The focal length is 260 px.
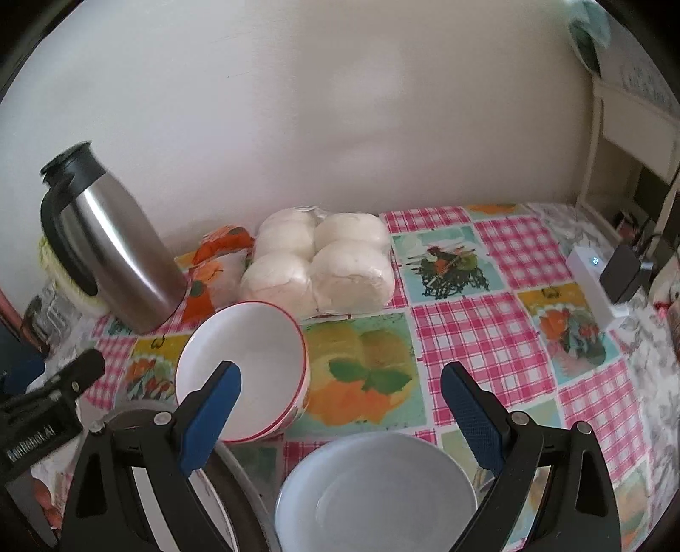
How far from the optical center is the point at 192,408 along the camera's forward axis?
0.244 feet

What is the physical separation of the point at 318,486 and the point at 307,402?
0.261 feet

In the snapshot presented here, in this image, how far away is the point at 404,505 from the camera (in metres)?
0.119

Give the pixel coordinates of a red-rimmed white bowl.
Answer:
[242, 365]

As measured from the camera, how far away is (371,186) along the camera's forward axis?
377mm

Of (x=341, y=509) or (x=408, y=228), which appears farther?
(x=408, y=228)

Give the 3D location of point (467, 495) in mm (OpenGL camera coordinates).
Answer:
(71, -112, -98)

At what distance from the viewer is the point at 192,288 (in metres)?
0.266

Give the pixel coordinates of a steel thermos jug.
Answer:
(111, 242)

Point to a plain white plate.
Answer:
(374, 493)

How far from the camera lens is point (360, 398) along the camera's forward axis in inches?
7.88

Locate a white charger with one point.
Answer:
(595,276)

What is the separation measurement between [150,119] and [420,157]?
1.396 feet

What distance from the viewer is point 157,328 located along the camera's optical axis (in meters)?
0.296

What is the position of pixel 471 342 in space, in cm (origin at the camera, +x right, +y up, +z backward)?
(12.0, -4.6, -21.2)

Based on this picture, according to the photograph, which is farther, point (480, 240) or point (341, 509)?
point (480, 240)

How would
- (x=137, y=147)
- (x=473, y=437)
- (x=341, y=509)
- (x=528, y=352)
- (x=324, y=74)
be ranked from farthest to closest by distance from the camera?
(x=137, y=147) > (x=324, y=74) > (x=528, y=352) > (x=341, y=509) > (x=473, y=437)

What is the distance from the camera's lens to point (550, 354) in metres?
0.183

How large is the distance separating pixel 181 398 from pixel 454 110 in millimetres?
467

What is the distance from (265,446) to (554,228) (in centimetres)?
46.3

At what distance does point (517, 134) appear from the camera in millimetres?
296
